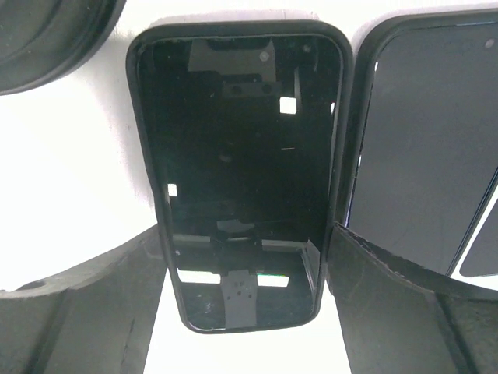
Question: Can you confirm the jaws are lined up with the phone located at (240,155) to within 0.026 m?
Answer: no

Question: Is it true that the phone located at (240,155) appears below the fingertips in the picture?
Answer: no

